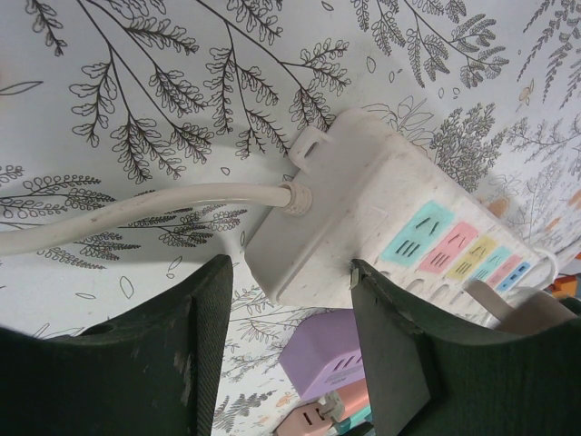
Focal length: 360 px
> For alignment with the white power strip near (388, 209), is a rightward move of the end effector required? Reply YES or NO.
YES
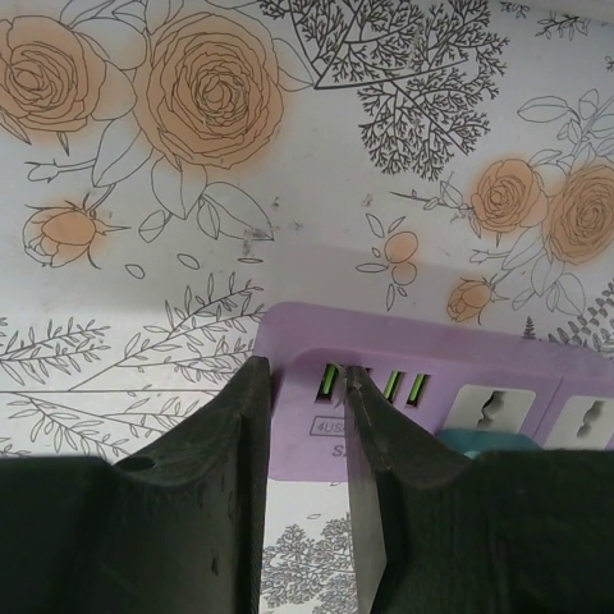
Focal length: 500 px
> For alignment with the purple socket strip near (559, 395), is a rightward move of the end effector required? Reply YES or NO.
YES
